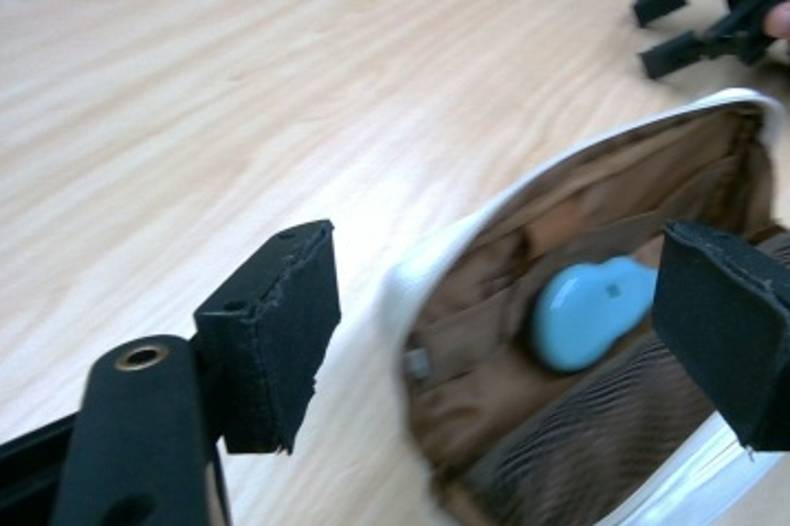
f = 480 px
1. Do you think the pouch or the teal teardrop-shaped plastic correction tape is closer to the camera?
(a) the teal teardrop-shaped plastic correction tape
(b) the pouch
b
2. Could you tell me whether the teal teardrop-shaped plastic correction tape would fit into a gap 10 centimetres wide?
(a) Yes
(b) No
a
